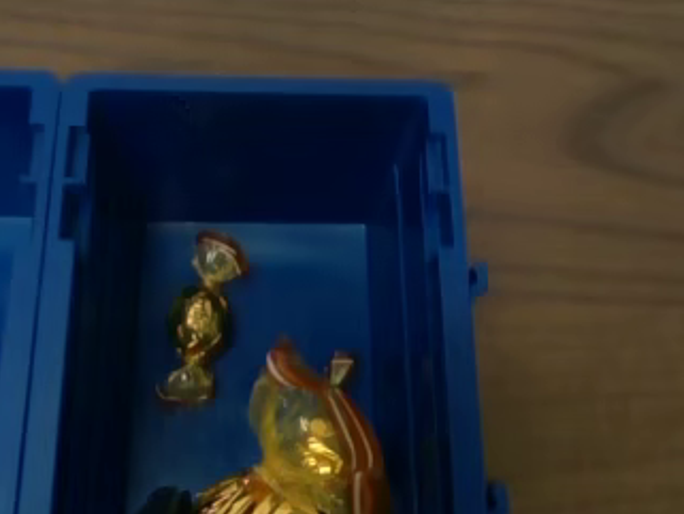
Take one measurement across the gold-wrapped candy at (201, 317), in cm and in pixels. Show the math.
Real size ≈ 5.6 cm
Endpoints: (179, 401), (223, 236)
Size in the image = √((223 − 179)² + (401 − 236)²) = 171 px
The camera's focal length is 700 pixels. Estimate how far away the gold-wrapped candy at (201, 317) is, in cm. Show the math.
Depth = focal length × real size ÷ size in the image = 700 × 5.6 ÷ 171 = 22.9 cm
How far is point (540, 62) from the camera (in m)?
0.282
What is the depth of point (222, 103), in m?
0.182
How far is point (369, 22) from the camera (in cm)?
28.4
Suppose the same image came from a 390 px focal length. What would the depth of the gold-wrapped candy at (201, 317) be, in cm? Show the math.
Depth = focal length × real size ÷ size in the image = 390 × 5.6 ÷ 171 = 12.8 cm
